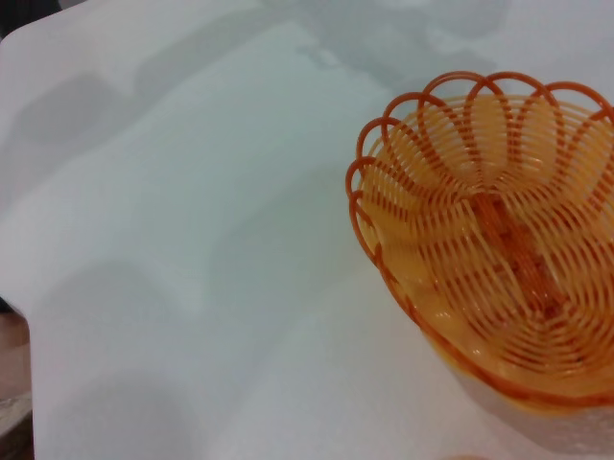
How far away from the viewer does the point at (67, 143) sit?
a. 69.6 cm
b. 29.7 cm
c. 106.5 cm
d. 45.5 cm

d

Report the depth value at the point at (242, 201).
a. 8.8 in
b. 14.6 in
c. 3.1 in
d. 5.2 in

b

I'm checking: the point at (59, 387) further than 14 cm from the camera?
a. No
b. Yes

b

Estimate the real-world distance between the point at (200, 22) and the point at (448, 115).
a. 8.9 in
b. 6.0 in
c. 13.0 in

c

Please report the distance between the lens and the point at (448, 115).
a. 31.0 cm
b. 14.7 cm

a

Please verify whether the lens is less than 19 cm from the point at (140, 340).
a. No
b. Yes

a

